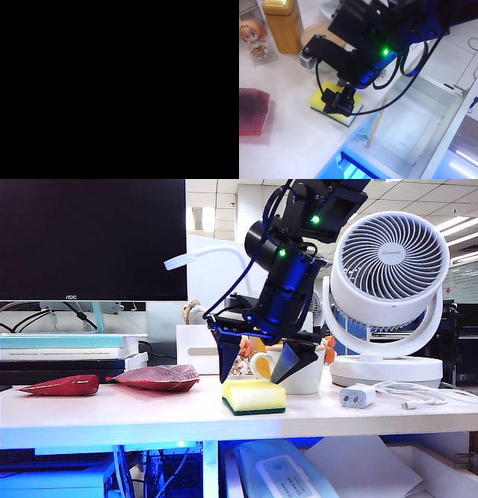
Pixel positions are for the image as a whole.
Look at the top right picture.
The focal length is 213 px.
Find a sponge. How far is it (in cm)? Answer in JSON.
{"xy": [316, 102], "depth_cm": 47.1}
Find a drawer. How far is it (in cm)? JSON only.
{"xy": [408, 137], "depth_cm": 66.7}
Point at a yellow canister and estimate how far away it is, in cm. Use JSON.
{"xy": [283, 21], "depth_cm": 48.9}
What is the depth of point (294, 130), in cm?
46.2
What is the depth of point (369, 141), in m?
0.639
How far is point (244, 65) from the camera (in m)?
0.540
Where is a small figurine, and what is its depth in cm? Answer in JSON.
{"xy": [252, 35], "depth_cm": 49.3}
